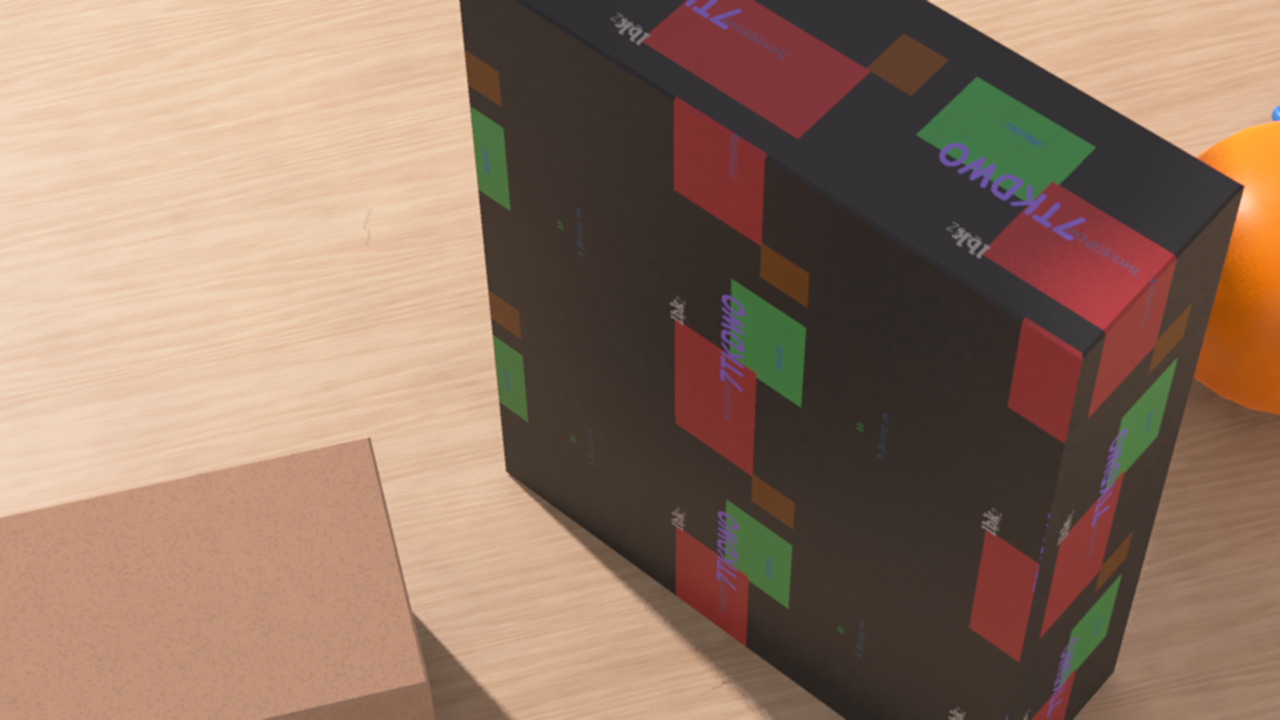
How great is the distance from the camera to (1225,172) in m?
0.715

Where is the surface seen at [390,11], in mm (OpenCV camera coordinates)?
(-81, -113, 851)

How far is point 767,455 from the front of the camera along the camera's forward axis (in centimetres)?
62.9

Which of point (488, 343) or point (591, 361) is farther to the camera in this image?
point (488, 343)

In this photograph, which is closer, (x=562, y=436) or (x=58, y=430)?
(x=562, y=436)

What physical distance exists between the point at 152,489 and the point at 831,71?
0.208 metres

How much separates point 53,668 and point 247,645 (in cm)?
4.6

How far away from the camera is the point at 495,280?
0.669m

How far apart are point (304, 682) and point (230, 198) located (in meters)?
0.231

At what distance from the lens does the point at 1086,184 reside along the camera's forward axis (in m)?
0.539

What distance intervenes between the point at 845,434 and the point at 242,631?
0.152 meters

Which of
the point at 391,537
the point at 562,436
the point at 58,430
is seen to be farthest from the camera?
the point at 58,430

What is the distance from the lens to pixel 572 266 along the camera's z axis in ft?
2.083

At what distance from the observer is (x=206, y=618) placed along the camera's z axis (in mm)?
627

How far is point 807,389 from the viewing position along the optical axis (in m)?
0.595

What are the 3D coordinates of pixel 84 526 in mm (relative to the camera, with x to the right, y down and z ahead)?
(-136, 41, 643)

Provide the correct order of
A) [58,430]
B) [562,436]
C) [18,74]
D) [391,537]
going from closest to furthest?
[391,537], [562,436], [58,430], [18,74]

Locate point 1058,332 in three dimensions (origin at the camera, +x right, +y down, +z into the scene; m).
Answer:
(0.082, -0.005, 0.517)

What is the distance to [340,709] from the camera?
2.018 ft

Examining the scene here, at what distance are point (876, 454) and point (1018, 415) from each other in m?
0.057

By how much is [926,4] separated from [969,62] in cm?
1.9

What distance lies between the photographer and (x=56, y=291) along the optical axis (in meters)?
0.785
